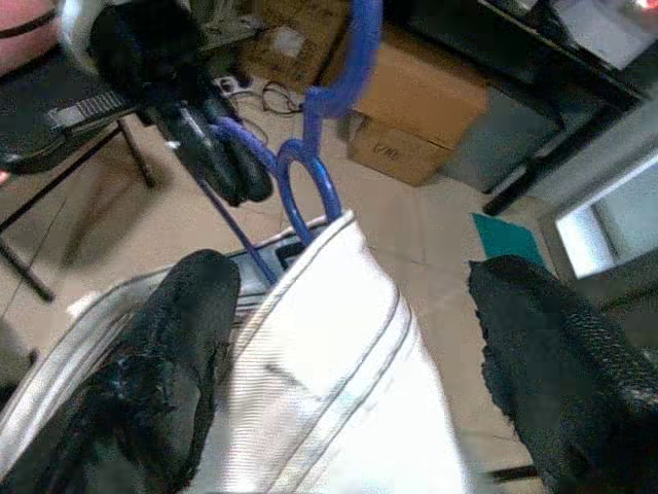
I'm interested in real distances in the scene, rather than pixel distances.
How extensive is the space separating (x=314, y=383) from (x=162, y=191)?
100.6cm

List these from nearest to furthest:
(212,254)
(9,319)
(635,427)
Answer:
(635,427) < (212,254) < (9,319)

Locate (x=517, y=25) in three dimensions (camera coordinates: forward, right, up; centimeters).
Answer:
(97.3, 44.6, 51.0)

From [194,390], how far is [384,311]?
0.174ft

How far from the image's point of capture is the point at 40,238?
92.0 centimetres

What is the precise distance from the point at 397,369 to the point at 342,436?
2.1 cm

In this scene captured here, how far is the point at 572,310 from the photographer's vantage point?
69mm

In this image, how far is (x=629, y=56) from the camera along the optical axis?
1.024 m

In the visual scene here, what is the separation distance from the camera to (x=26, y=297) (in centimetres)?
87.8

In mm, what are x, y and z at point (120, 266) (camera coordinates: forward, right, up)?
(928, -465, -55)

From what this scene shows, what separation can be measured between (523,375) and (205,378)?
57mm

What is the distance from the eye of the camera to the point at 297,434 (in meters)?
0.097

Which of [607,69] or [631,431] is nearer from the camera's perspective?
[631,431]

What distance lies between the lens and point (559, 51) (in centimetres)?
100.3

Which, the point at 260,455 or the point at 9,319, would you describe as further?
the point at 9,319

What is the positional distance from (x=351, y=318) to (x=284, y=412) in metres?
0.027

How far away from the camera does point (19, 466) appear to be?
0.056m

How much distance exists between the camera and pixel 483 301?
0.313 feet

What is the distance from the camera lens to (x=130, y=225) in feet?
3.161

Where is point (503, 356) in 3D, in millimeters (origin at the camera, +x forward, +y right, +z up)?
(84, 35, -23)

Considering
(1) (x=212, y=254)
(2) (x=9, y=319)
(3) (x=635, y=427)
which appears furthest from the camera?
(2) (x=9, y=319)

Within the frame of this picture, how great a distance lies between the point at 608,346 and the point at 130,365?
0.231 ft
